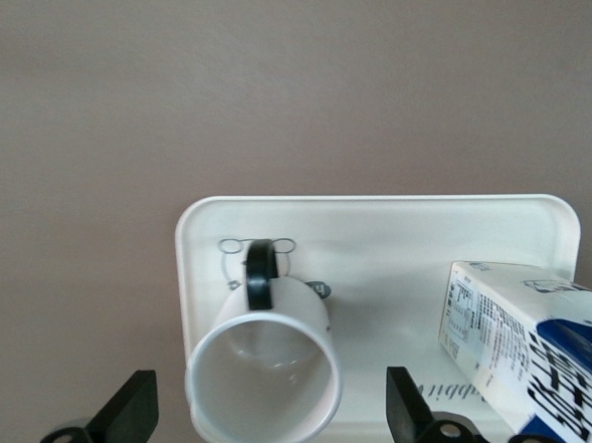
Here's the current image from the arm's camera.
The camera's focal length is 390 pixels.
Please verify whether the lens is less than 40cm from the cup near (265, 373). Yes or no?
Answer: Yes.
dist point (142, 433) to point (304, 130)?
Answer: 22.2cm.
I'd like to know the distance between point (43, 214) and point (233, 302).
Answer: 16.9cm.
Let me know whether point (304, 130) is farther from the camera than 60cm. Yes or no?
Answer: No.
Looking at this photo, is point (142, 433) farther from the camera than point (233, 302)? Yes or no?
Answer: No.
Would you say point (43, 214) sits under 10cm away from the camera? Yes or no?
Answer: No.
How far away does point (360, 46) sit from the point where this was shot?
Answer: 28.2cm.
